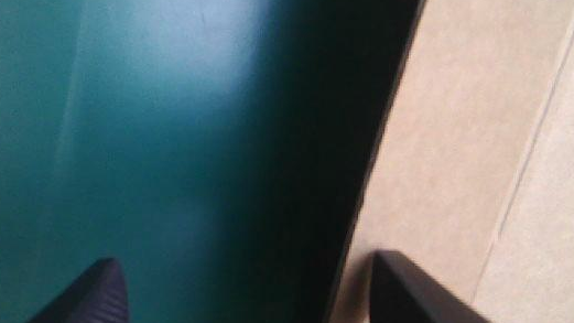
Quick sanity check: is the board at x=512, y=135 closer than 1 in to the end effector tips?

No.

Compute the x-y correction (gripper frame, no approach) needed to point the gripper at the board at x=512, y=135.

2.7 in to the right and 1.0 in up.

